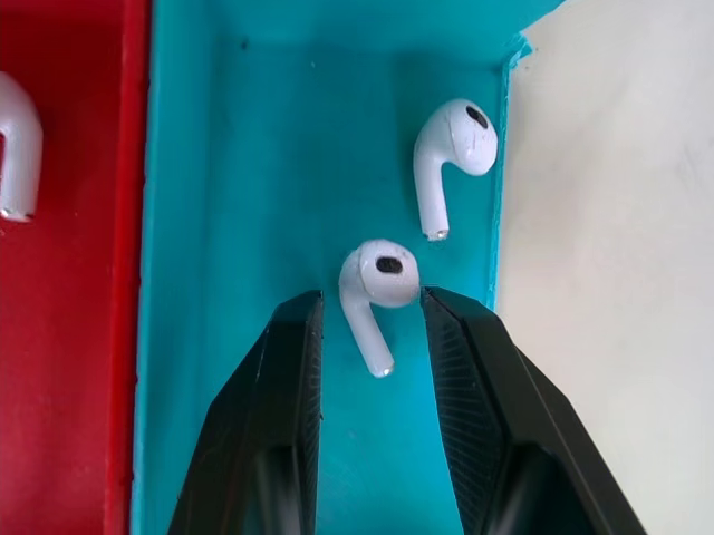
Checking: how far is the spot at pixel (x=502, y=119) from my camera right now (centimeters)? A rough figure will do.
12 cm

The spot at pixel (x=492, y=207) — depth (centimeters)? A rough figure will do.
12 cm

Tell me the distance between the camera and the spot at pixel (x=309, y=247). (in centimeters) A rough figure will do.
12 cm

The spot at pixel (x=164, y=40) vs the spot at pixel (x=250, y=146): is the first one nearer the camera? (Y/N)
Y

